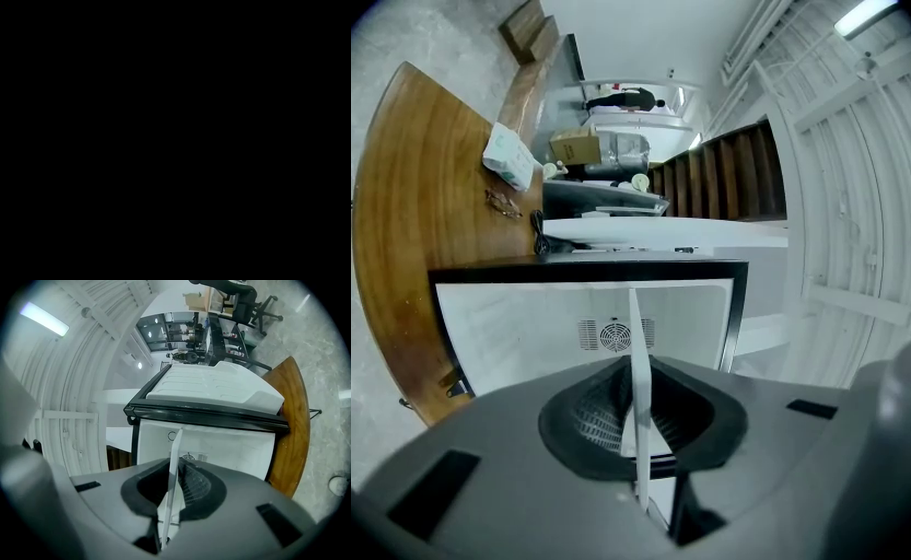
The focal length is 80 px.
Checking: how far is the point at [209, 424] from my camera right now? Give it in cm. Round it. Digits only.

19

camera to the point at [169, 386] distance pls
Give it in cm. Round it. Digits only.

24

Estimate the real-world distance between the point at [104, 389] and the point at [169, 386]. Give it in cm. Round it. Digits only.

179

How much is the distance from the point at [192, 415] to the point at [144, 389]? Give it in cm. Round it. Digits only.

15

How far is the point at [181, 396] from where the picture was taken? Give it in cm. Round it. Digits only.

20

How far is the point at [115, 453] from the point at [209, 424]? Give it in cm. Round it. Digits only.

250

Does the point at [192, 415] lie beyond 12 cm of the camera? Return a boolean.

True

